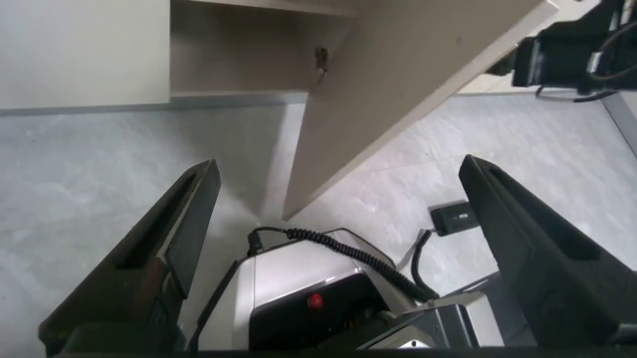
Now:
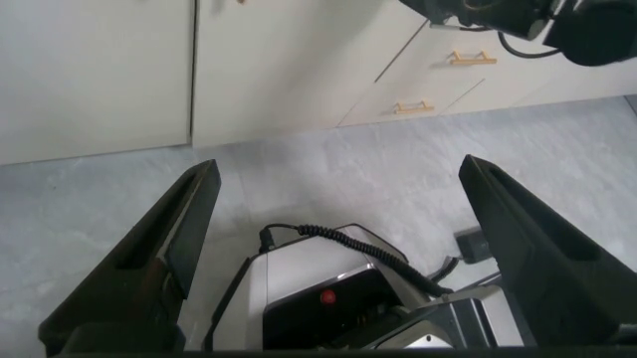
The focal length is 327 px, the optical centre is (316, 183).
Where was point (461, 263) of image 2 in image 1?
[434, 235]
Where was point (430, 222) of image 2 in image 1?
[405, 195]
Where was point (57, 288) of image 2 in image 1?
[33, 236]
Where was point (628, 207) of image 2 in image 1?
[596, 193]
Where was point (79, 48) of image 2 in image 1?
out of view
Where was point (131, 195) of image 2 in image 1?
[111, 153]
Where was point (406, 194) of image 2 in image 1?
[382, 168]
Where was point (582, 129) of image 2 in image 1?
[555, 120]
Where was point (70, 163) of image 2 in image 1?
[49, 119]
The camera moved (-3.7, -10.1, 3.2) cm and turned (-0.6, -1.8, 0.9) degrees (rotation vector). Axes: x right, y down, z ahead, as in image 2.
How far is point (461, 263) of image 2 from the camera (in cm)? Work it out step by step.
In image 1: (434, 235)
Lens distortion: small
Corrected for the turn = (434, 235) rotated by (0.6, 1.8, -0.9) degrees = (446, 230)
Shift in y = 230 - 263 = -33 px
Pixels from centre = 230 - 183 = 47 px
Depth = (focal length * move down - pixels from centre * move ahead) / shift = (327 * (-10.1) - 47 * 3.2) / (-33) = (-3302.7 - 150.4) / (-33) = -3453.1 / (-33) = 104.6 cm
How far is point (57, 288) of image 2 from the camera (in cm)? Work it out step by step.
In image 1: (33, 236)
Lens distortion: small
Corrected for the turn = (33, 236) rotated by (0.6, 1.8, -0.9) degrees = (52, 235)
Shift in y = 235 - 288 = -53 px
Pixels from centre = 235 - 183 = 52 px
Depth = (focal length * move down - pixels from centre * move ahead) / shift = (327 * (-10.1) - 52 * 3.2) / (-53) = (-3302.7 - 166.4) / (-53) = -3469.1 / (-53) = 65.5 cm
